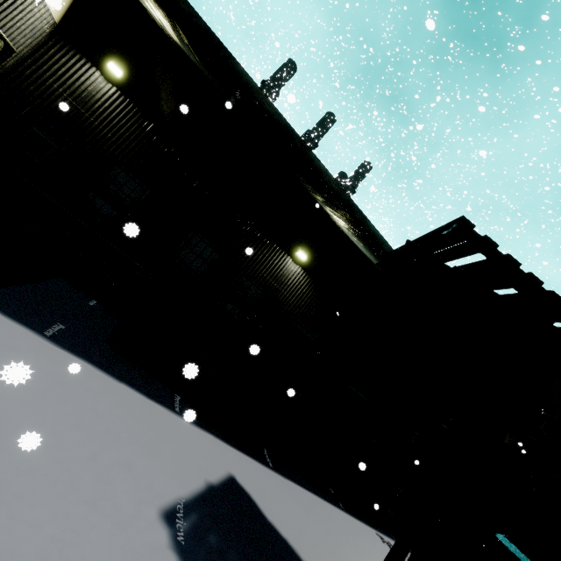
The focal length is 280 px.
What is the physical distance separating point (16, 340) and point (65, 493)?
241 centimetres

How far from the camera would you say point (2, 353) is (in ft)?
11.4

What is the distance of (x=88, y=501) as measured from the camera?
2.65m

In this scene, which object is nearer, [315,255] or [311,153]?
[311,153]

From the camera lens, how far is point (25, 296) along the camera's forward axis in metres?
5.05

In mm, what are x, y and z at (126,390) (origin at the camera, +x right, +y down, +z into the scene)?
(-2588, 1851, 4719)

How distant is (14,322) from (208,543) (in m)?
4.08

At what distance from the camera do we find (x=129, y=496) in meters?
3.00

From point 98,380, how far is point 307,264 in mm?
9523

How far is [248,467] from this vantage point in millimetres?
5426

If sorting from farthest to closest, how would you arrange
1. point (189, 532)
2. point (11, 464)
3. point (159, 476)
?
point (159, 476) > point (189, 532) > point (11, 464)

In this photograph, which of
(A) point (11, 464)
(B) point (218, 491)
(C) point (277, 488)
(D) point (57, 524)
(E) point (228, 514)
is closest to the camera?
(D) point (57, 524)

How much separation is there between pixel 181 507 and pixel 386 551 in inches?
244

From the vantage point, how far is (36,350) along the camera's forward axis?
13.1ft

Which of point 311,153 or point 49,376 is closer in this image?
point 49,376

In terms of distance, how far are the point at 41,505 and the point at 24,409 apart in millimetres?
1120

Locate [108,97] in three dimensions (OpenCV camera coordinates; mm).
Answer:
(-5776, -6129, 9406)

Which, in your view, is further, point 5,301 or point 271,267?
point 271,267

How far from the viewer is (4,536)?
2000 mm

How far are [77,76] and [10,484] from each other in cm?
1150

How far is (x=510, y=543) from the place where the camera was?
10.7ft

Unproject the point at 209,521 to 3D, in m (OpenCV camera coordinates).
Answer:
(-0.89, 3.02, 3.51)

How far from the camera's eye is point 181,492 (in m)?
3.61
